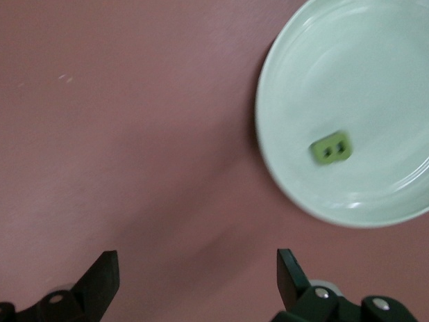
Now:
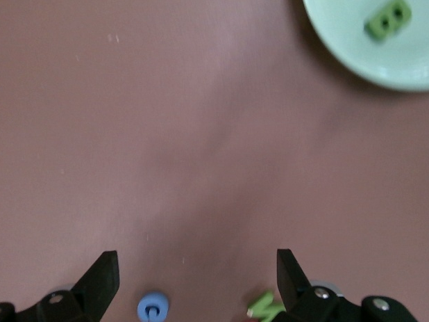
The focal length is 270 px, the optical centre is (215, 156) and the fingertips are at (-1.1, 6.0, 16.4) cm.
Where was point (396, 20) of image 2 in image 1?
[338, 154]
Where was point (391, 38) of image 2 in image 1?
[330, 166]
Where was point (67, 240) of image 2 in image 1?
out of view
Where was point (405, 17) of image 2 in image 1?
[345, 154]
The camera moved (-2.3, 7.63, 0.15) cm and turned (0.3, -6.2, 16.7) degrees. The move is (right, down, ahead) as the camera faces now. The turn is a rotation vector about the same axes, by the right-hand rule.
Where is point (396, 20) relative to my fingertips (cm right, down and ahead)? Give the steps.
Same point in image 1: (338, 154)
Lens distortion: small
With the camera's turn undone = (338, 154) rotated by (-0.3, 6.2, -16.7) degrees = (369, 114)
Shift in y = 114 − 20 = 94 px
Pixels from centre = 114 − 156 = -42 px
Depth = (focal length × move down − pixels from centre × move ahead) / shift = (270 × 7.63 − (-42) × 0.15) / 94 = (2060.1 − (-6.3)) / 94 = 2066.4 / 94 = 22.0 cm
Right of the camera ≈ 15.0 cm
Down from the camera ≈ -11.2 cm
Offset = (right, down, depth) − fingertips = (15.0, -11.2, 22.0) − (-1.1, 6.0, 16.4) = (16.1, -17.2, 5.6) cm
Would the fingertips close on that exact spot? no
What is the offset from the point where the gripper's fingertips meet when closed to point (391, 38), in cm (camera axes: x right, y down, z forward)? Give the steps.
Same point in image 1: (330, 166)
Lens distortion: small
With the camera's turn undone = (330, 166) rotated by (-0.3, 6.2, -16.7) degrees = (364, 128)
Shift in y = 128 − 38 = 90 px
Pixels from centre = 128 − 156 = -28 px
Depth = (focal length × move down − pixels from centre × move ahead) / shift = (270 × 7.63 − (-28) × 0.15) / 90 = (2060.1 − (-4.2)) / 90 = 2064.3 / 90 = 22.9 cm
Right of the camera ≈ 15.1 cm
Down from the camera ≈ -10.1 cm
Offset = (right, down, depth) − fingertips = (15.1, -10.1, 22.9) − (-1.1, 6.0, 16.4) = (16.2, -16.1, 6.5) cm
Would the fingertips close on that exact spot? no
